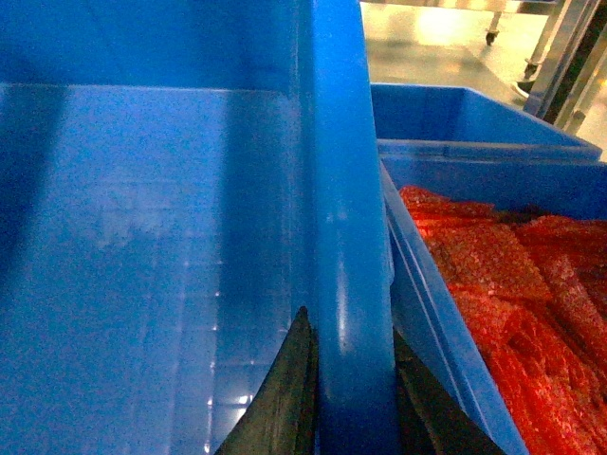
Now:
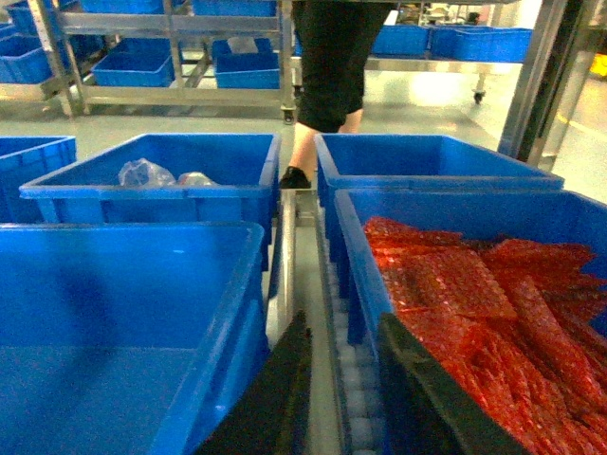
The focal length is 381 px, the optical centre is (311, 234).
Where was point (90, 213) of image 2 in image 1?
hidden
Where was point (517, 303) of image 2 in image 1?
[552, 283]
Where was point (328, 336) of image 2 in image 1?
hidden
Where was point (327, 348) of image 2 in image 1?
hidden
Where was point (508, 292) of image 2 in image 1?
[543, 271]
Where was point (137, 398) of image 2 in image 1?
hidden
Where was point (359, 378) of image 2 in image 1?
hidden
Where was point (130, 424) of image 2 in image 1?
hidden
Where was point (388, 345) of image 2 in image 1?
on the gripper
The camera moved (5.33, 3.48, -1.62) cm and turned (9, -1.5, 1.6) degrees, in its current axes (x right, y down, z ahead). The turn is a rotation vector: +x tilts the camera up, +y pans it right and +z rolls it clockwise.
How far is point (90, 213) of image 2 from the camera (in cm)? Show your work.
Match in image 1: hidden, so can't triangulate
Depth by eye ≈ 54.4 cm
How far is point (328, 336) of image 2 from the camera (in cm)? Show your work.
Match in image 1: hidden, so can't triangulate
Depth by eye ≈ 56.4 cm
